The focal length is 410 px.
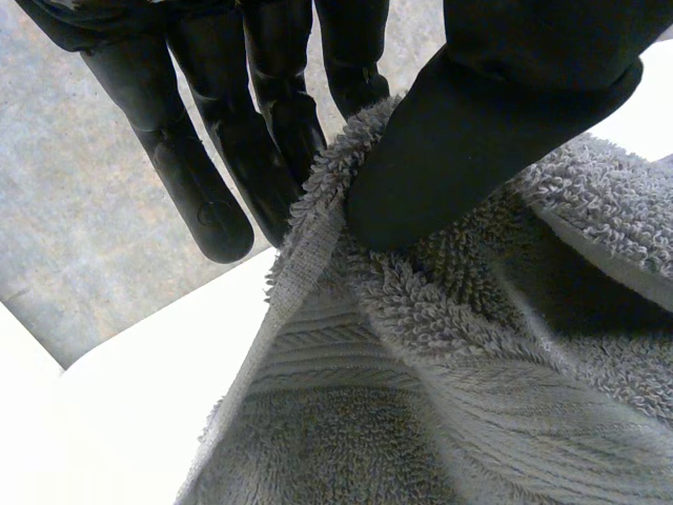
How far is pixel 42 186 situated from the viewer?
0.611 meters

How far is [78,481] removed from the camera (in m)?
0.395

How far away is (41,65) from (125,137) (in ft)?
0.443

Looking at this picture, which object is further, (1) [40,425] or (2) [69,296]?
(2) [69,296]

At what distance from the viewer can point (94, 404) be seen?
1.702 feet

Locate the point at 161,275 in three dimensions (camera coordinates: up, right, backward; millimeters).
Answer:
(-32, -298, -696)

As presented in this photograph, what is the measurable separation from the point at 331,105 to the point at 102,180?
38.6 centimetres

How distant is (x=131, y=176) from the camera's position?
2.108 ft

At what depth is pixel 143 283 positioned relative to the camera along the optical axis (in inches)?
27.20

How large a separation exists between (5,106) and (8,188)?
11.5 cm

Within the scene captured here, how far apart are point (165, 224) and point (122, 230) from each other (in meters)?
0.066

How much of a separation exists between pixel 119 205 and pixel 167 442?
1.335 feet

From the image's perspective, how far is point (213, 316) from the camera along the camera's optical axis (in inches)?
23.29

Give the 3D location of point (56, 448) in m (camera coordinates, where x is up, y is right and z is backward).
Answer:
(-0.219, -0.319, -0.464)

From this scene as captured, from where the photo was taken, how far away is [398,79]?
2.384 feet

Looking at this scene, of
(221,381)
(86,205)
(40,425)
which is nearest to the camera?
(221,381)

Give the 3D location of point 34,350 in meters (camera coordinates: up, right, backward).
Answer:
(-0.147, -0.469, -0.632)

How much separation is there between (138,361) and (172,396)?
0.148 metres

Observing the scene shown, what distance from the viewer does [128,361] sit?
0.584m

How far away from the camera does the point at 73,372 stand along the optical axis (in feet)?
2.092

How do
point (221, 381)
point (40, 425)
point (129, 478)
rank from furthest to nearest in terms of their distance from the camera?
point (40, 425) > point (221, 381) > point (129, 478)

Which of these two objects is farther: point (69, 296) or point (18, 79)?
point (69, 296)
